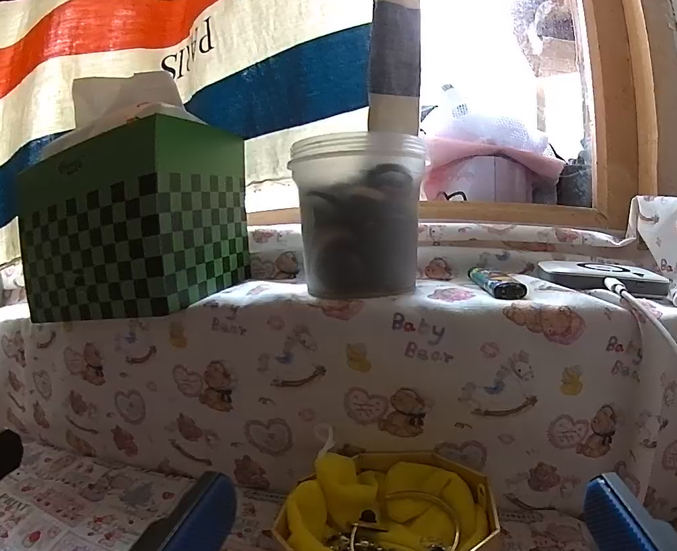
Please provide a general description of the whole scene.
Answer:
A ledge covered with white fabric printed with teddy bears and rocking horses stands before a bright window and a striped cloth. On the ledge are a green checkered tissue box, a translucent lidded tub with dark contents, a small cylindrical item and a flat pale device with a white cable. Below the ledge, a golden box lined with yellow fabric holds metallic jewellery-like items.
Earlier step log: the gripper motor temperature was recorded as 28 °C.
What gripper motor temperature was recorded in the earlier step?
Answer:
28 °C
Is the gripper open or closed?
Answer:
The gripper is open.
Please report the distance between the lens and the frosted jar at pixel (361, 218).
Answer:
I'd say 10.0 inches.
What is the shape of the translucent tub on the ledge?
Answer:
The tub is roughly cylindrical, tapering slightly towards its base.
